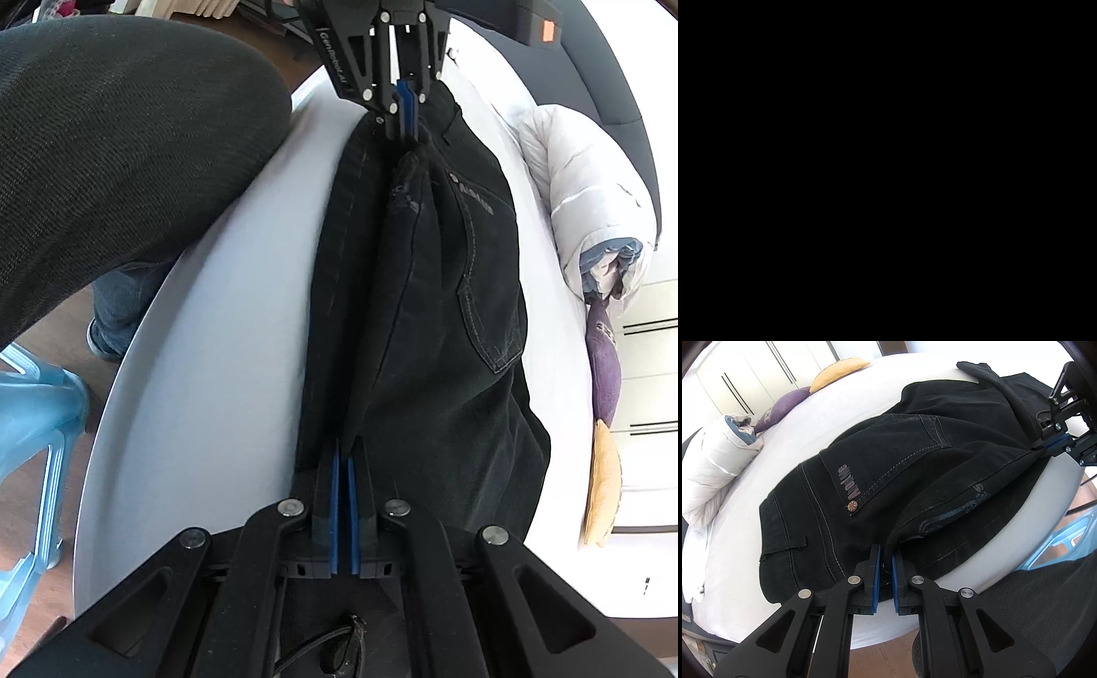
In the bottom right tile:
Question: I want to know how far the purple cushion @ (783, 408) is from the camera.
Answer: The purple cushion @ (783, 408) sits about 29.4 in away.

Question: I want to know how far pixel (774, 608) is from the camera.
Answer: Pixel (774, 608) sits about 6.5 in away.

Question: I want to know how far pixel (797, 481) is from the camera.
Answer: Pixel (797, 481) sits about 8.2 in away.

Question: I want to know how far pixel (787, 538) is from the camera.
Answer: Pixel (787, 538) sits about 6.9 in away.

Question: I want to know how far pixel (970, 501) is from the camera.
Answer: Pixel (970, 501) sits about 4.7 in away.

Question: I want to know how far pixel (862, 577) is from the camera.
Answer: Pixel (862, 577) sits about 3.5 in away.

